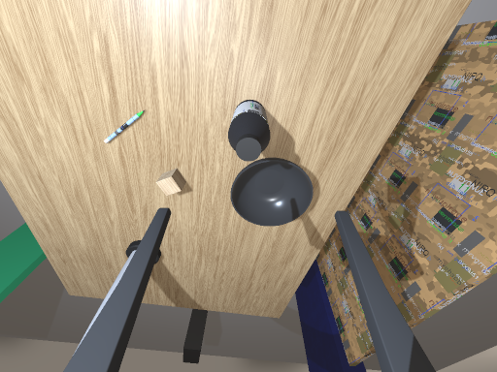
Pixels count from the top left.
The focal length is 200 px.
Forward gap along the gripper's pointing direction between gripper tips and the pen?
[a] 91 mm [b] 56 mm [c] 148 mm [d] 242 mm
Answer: d
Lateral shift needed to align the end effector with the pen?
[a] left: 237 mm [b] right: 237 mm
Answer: a
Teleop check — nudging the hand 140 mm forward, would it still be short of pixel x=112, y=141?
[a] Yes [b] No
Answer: a
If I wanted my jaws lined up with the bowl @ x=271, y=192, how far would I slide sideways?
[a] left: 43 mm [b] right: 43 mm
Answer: b
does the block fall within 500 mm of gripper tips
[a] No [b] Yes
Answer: b
